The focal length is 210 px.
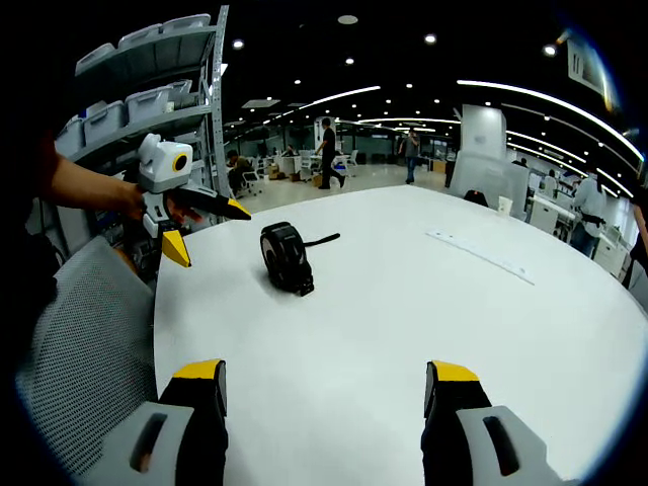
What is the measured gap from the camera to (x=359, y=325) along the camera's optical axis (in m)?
0.245

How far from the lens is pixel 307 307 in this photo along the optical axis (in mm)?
276

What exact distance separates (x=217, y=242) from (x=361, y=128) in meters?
5.987

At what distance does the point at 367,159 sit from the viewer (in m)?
5.340

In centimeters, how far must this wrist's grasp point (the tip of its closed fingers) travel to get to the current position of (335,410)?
7.5

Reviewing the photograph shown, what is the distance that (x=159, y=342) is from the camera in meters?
0.204

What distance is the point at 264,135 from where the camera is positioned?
17.046 feet

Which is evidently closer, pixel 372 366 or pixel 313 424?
pixel 313 424

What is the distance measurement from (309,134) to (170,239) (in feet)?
20.773

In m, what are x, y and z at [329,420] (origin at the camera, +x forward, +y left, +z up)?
(0.144, -0.002, -0.137)

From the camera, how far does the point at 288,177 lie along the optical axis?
5.230 m

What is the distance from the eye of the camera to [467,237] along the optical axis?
47.4cm

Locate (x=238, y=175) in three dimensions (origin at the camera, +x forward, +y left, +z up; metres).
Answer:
(3.856, 1.809, 1.697)

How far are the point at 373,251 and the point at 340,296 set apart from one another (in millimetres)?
150

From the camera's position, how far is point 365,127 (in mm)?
5073

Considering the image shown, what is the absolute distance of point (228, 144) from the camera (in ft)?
16.538

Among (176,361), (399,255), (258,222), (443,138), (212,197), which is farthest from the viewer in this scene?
(443,138)

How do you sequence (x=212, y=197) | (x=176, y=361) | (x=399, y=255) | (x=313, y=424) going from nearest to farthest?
(x=313, y=424), (x=176, y=361), (x=212, y=197), (x=399, y=255)

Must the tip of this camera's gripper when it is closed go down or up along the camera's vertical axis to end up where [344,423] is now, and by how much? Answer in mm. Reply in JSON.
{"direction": "down", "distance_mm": 76}

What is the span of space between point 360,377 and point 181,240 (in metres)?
0.238

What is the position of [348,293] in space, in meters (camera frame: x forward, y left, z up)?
(0.300, -0.030, -0.048)

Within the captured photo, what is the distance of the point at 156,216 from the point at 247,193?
4550 millimetres

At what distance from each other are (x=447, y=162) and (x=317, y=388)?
6.304 meters

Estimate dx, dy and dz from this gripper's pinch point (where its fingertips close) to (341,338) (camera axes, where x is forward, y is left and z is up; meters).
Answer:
(0.103, -0.012, -0.027)

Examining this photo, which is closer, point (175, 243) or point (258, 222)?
point (175, 243)

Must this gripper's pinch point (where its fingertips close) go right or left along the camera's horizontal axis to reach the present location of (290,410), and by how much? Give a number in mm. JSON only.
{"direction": "left", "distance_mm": 37}

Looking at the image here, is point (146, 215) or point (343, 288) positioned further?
point (343, 288)
